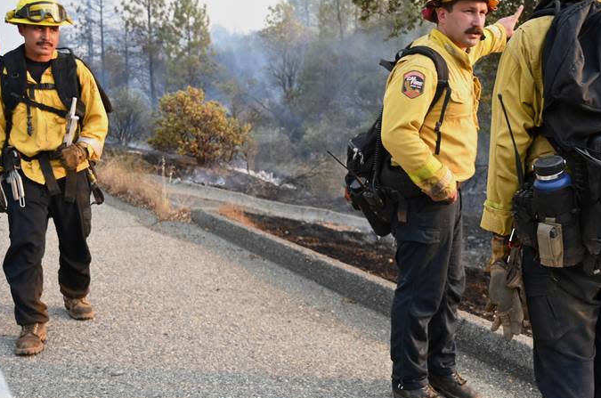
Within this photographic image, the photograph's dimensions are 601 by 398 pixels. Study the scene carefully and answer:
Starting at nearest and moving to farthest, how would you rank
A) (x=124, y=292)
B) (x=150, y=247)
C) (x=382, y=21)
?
(x=124, y=292), (x=150, y=247), (x=382, y=21)

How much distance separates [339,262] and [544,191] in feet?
13.7

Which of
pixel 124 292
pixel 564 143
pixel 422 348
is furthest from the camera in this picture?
pixel 124 292

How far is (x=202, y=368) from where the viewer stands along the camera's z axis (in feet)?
13.5

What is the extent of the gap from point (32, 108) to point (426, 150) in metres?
2.61

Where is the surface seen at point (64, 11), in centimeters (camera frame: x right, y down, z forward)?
(-148, -118, 463)

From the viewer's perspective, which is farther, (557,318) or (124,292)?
(124,292)

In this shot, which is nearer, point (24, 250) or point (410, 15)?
point (24, 250)

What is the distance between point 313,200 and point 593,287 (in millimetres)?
13429

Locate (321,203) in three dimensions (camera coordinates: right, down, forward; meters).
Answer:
(0.49, 0.10, 15.38)

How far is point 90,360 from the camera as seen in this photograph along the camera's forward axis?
13.9 ft

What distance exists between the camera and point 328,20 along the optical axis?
61313 millimetres

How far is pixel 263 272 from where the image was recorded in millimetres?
6573

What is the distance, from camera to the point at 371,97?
36628 millimetres

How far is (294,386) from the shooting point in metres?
3.87

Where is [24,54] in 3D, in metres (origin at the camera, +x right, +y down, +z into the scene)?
(-1.73, -0.91, 4.65)

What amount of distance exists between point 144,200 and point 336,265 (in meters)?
4.45

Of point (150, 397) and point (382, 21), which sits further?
point (382, 21)

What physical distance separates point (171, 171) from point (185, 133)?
288cm

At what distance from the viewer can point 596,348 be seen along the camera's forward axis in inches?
95.9

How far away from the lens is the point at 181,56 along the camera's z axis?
185 feet

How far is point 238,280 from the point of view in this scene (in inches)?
245

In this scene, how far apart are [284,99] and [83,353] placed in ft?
133
